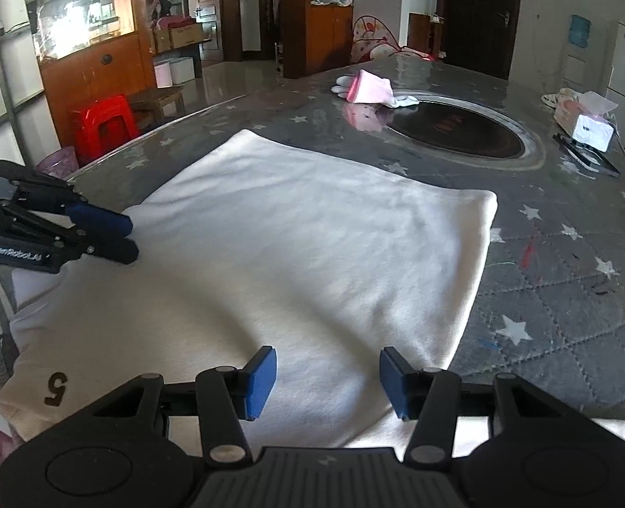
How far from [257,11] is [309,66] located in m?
1.541

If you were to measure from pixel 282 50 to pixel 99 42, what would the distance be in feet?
6.900

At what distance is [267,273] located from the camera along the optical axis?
0.218 metres

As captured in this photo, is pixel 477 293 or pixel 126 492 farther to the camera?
pixel 477 293

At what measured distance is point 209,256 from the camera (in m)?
0.231

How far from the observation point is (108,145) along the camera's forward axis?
1527 millimetres

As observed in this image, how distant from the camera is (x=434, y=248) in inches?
9.13

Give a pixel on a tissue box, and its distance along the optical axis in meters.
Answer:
(586,124), 0.424 meters

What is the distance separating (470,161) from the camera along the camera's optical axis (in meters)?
0.354

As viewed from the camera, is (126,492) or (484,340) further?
(484,340)

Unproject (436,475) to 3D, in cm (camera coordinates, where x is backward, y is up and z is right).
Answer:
(-4.5, -3.6, 2.0)

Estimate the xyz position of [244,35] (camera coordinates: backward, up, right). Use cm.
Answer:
(-396.0, 304.3, -97.3)

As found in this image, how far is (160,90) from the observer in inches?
71.80

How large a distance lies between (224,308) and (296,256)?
0.201 feet

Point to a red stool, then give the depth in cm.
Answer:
(102, 125), 146.0 cm

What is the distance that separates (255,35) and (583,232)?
4.766 meters

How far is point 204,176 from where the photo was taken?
12.30 inches

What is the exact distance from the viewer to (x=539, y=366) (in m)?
0.162

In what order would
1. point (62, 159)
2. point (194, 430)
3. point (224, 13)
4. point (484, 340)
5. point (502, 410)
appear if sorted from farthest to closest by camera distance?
point (224, 13) > point (62, 159) > point (484, 340) > point (194, 430) > point (502, 410)
